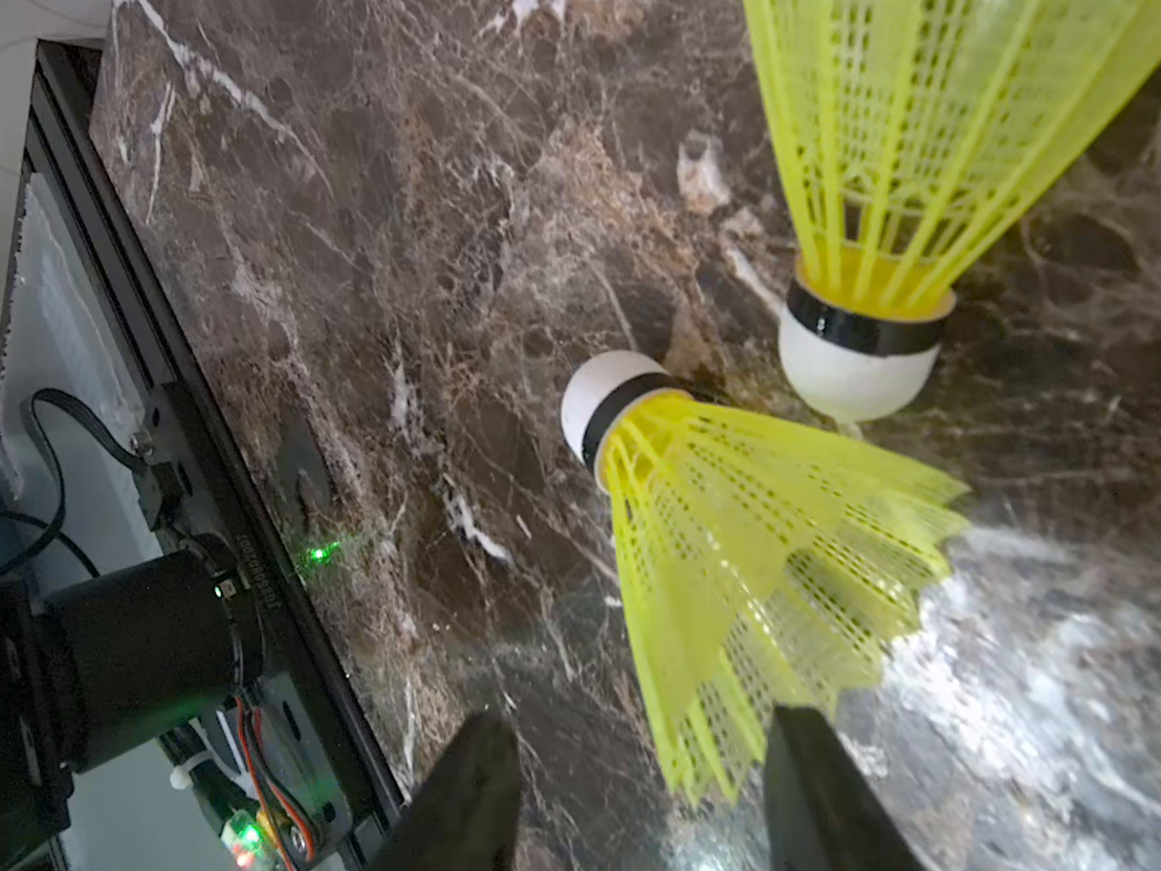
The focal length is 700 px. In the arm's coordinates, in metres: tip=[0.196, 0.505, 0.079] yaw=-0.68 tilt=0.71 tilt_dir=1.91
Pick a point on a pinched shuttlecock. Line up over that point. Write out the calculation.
Pinched shuttlecock: at (963, 23)
Spot straight below the gripper: (822, 582)
Error right in the image ~ 0.033 m
Error up in the image ~ 0.085 m
Image right, in the arm's axes = (cos(yaw), sin(yaw)) = (cos(-0.68), sin(-0.68)) = (0.778, -0.629)
Image up, in the arm's axes = (-sin(yaw), cos(yaw)) = (0.629, 0.778)
Move = error right * image right + error up * image up = 0.033 * (0.778, -0.629) + 0.085 * (0.629, 0.778) = (0.079, 0.045) m
Goal = tip + move = (0.196, 0.505) + (0.079, 0.045) = (0.275, 0.550) m
Length of the move = sqrt(0.079**2 + 0.045**2) = 0.091 m
Lined up to begin with (within 0.02 m)? 0.091 >= 0.02, so no
